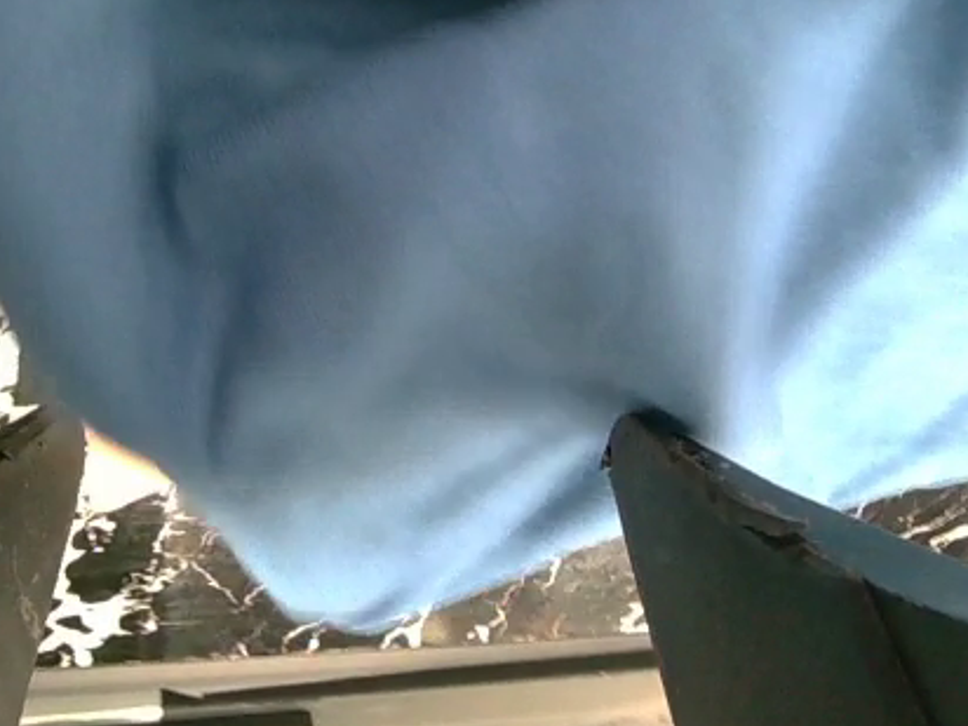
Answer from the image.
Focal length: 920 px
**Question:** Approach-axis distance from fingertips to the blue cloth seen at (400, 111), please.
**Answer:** About 5 mm.

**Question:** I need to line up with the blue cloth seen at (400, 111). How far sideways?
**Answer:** Something like 7 mm to the right.

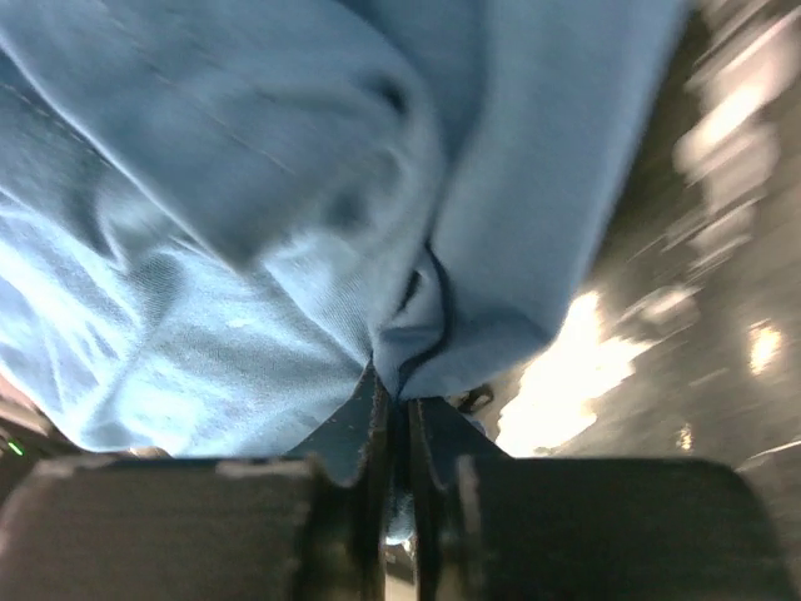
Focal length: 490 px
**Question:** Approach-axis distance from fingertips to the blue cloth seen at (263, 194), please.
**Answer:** About 6 mm.

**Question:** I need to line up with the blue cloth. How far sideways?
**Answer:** Something like 29 mm to the left.

